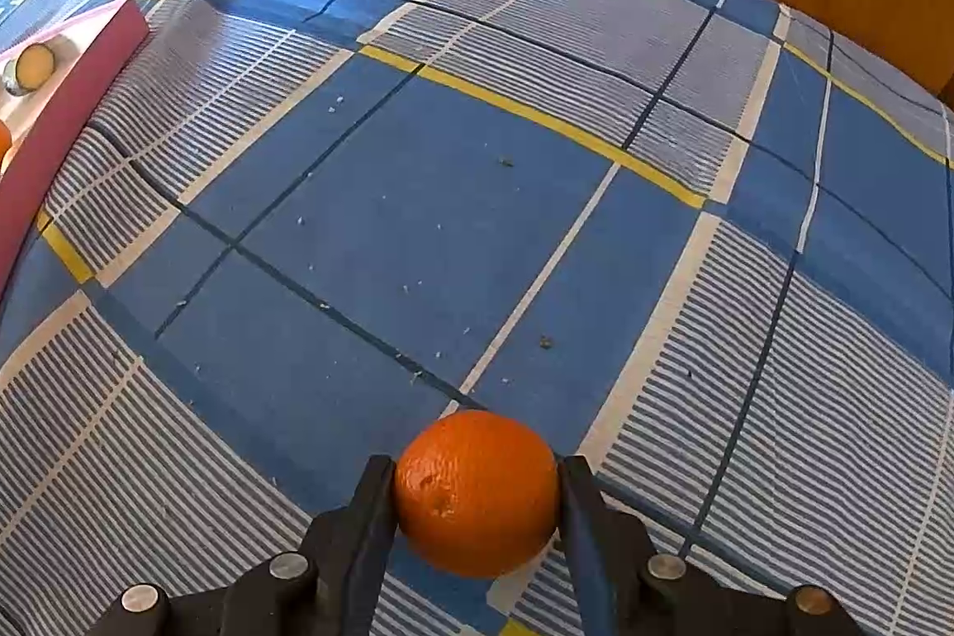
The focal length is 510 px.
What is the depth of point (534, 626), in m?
0.114
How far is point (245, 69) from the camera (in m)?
0.201
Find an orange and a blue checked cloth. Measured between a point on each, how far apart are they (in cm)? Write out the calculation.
Orange: at (475, 481), depth ~ 10.0 cm
Blue checked cloth: at (401, 143), depth ~ 18.0 cm
Gap in the image plane ~ 10.5 cm
Depth gap = 18.0 - 10.0 = 8.0 cm
Distance = sqrt(gap in the image plane**2 + depth gap**2) = sqrt(10.5**2 + 8.0**2) = 13.2 cm
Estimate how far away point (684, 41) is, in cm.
21.1
